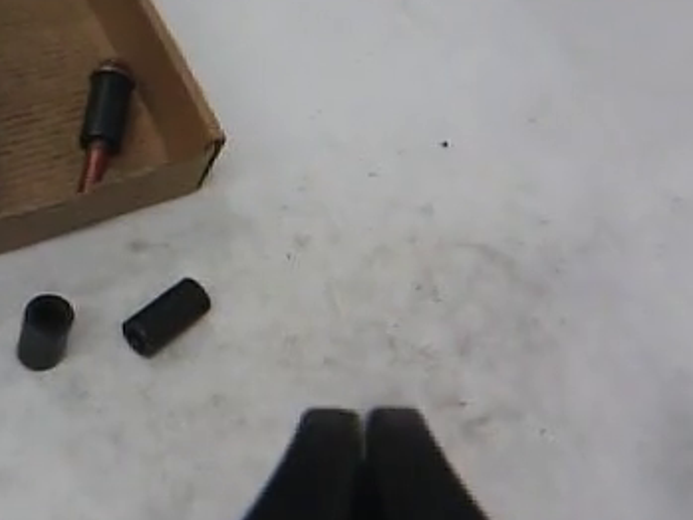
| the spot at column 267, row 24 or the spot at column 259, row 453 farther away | The spot at column 267, row 24. |
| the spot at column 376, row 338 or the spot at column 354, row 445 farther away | The spot at column 376, row 338. |
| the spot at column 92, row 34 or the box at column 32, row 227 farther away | The spot at column 92, row 34. |
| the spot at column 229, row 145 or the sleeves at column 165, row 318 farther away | The spot at column 229, row 145. |
